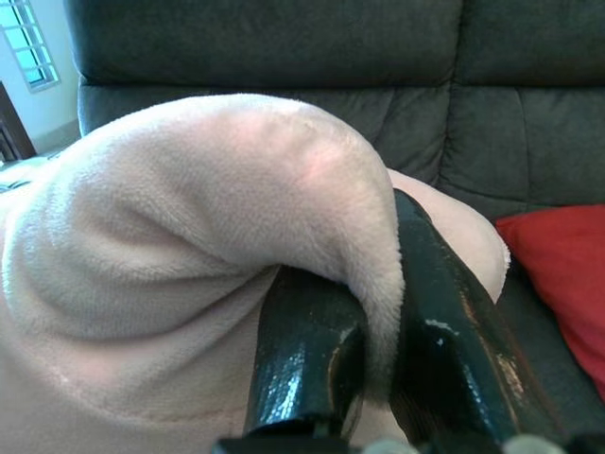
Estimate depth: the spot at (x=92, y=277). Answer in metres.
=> 0.07 metres.
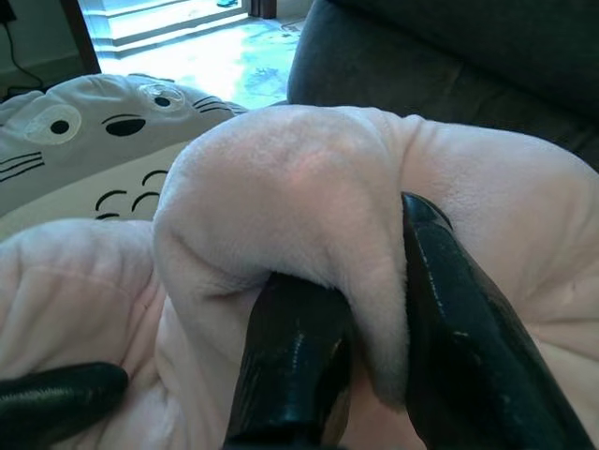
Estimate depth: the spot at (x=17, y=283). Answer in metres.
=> 0.12 metres.
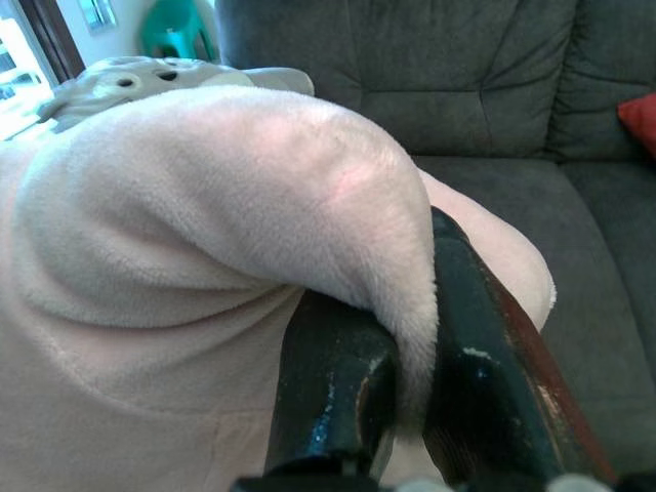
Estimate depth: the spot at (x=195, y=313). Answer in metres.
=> 0.08 metres.
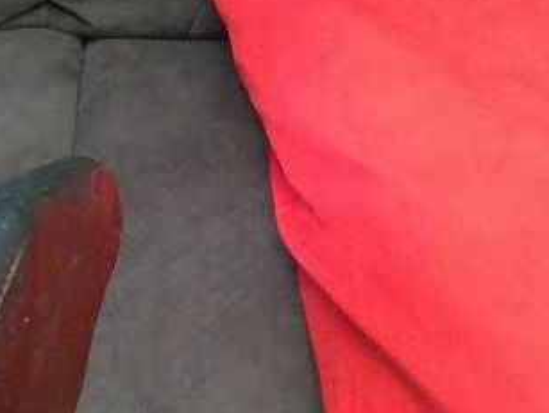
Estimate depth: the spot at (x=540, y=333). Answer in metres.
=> 0.30 metres.
